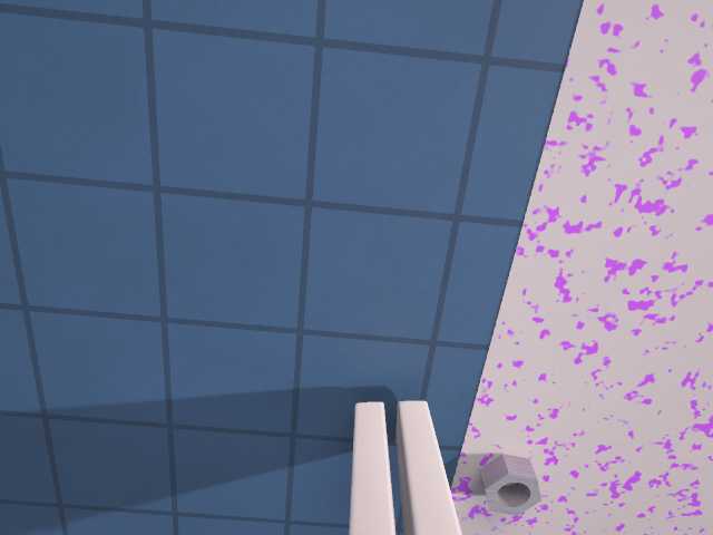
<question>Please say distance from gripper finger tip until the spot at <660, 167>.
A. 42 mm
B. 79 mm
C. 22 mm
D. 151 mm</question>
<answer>B</answer>
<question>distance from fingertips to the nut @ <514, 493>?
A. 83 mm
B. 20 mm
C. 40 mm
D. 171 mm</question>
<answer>C</answer>
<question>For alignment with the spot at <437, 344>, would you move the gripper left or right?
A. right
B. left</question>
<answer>A</answer>
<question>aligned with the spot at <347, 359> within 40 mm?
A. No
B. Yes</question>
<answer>B</answer>
